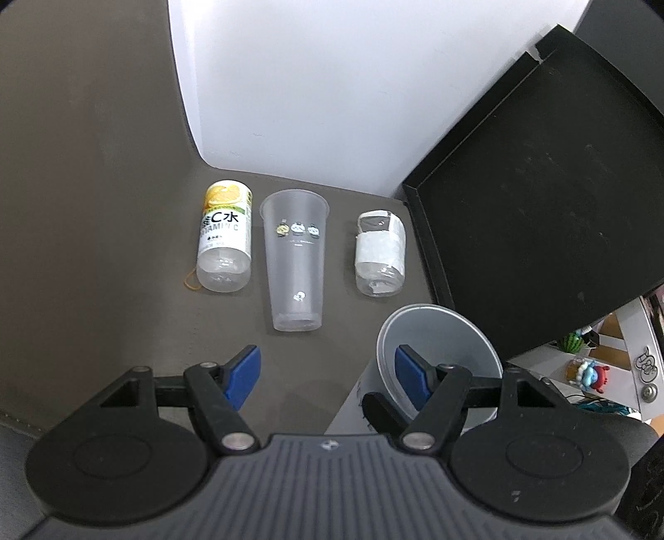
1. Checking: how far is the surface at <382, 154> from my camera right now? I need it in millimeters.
Roughly 471 millimeters from the viewpoint.
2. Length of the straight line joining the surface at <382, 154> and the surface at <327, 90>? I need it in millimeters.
That's roughly 145 millimeters.
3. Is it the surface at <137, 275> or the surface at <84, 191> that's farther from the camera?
The surface at <137, 275> is the farther one.
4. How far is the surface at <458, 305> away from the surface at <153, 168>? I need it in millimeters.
Looks like 428 millimeters.
